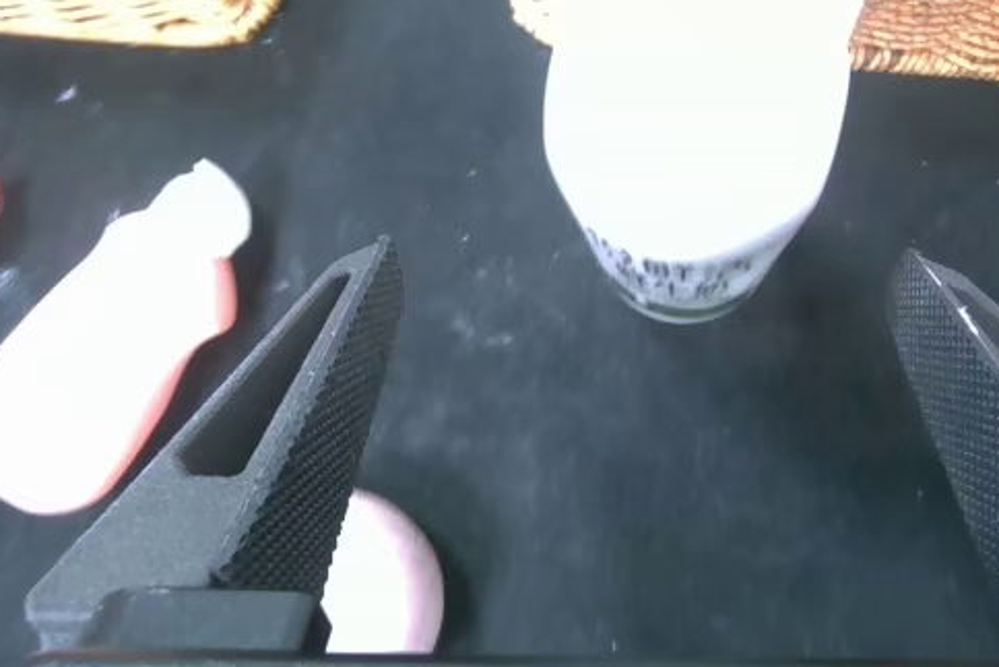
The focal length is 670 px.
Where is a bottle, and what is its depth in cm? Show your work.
Pixel: (54, 411)
Opposite edges: (54, 289), (175, 386)
Span in pixels = √((175 − 54)² + (386 − 289)²) = 155 px
Physical span ≈ 5.0 cm
Depth = focal length × physical span / span in pixels = 670 × 5.0 / 155 = 21.6 cm
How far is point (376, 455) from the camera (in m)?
0.222
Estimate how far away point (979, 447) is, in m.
0.096
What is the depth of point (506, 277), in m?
0.226
